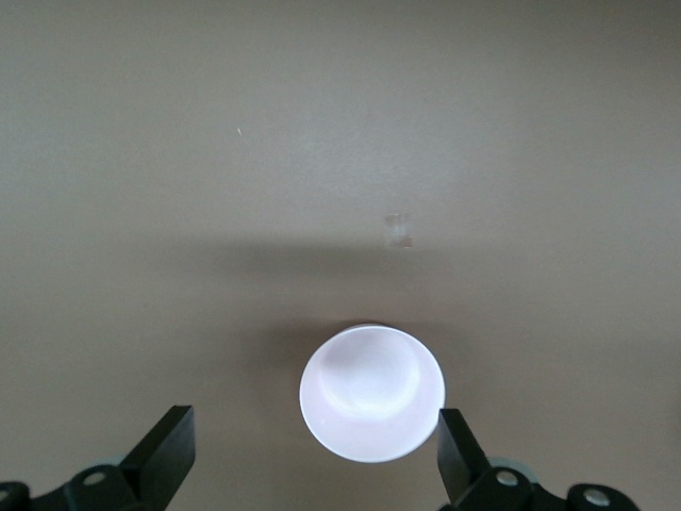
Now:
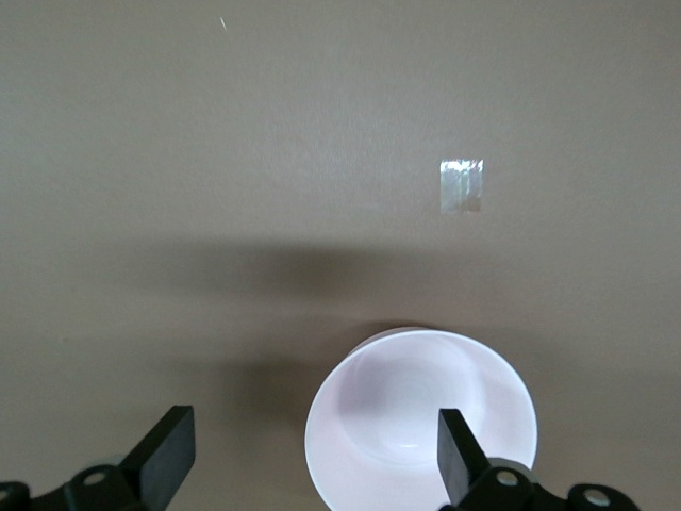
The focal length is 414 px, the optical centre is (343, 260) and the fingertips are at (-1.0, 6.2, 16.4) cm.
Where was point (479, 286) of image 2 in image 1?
[414, 297]
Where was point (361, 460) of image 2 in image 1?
[337, 412]
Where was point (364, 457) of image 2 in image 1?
[339, 410]
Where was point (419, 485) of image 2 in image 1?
[376, 429]
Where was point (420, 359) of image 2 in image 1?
[377, 345]
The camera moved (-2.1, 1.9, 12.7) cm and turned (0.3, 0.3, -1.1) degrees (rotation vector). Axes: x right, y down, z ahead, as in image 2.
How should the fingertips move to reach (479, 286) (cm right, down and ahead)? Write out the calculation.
In image 1: (414, 297)
Lens distortion: small
Corrected for the turn = (414, 297) rotated by (-0.3, -0.3, 1.1) degrees = (411, 300)
Disparity in x = 411 - 479 = -68 px
Pixels from centre = 411 - 343 = 68 px
Depth = (focal length * move right - pixels from centre * move ahead) / disparity = (414 * (-2.1) - 68 * 12.7) / (-68) = (-869.4 - 863.6) / (-68) = -1733 / (-68) = 25.5 cm
Right of the camera = (x - centre x) * depth / focal length = (479 - 343) * 25.5 / 414 = 8.4 cm
Down from the camera = (y - centre y) * depth / focal length = (286 - 260) * 25.5 / 414 = 1.6 cm
Offset = (right, down, depth) - fingertips = (8.4, 1.6, 25.5) - (-1.0, 6.2, 16.4) = (9.4, -4.6, 9.1) cm
If I closed now, would that point be between the fingertips? no
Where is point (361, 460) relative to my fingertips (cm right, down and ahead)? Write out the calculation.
In image 1: (337, 412)
Lens distortion: small
Corrected for the turn = (337, 412) rotated by (-0.3, -0.3, 1.1) degrees = (332, 414)
Disparity in y = 414 - 460 = -46 px
Pixels from centre = 414 - 260 = 154 px
Depth = (focal length * move down - pixels from centre * move ahead) / disparity = (414 * 1.9 - 154 * 12.7) / (-46) = (786.6 - 1955.8) / (-46) = -1169.2 / (-46) = 25.4 cm
Right of the camera = (x - centre x) * depth / focal length = (361 - 343) * 25.4 / 414 = 1.1 cm
Down from the camera = (y - centre y) * depth / focal length = (460 - 260) * 25.4 / 414 = 12.3 cm
Offset = (right, down, depth) - fingertips = (1.1, 12.3, 25.4) - (-1.0, 6.2, 16.4) = (2.1, 6.1, 9.0) cm
If I closed now, would that point be between the fingertips? no
